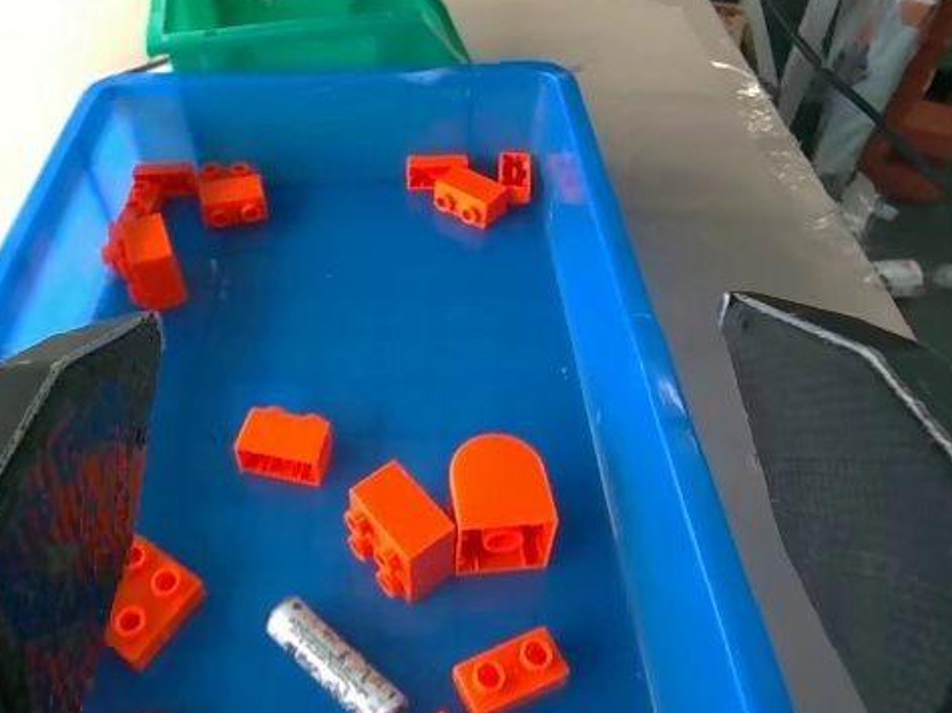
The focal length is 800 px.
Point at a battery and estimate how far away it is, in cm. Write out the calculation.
Position in the image: (294, 625)
Edge pixels: (319, 681), (352, 646)
Size in the image = √((352 − 319)² + (681 − 646)²) = 48 px
Real size ≈ 1.3 cm
Depth = focal length × real size ÷ size in the image = 800 × 1.3 ÷ 48 = 21.7 cm
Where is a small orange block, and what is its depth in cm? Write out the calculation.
Position in the image: (400, 533)
Edge pixels: (360, 482), (439, 583)
Size in the image = √((439 − 360)² + (583 − 482)²) = 128 px
Real size ≈ 3.9 cm
Depth = focal length × real size ÷ size in the image = 800 × 3.9 ÷ 128 = 24.4 cm
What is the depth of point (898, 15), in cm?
106.4
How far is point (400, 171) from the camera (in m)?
0.390
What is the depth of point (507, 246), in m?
0.352
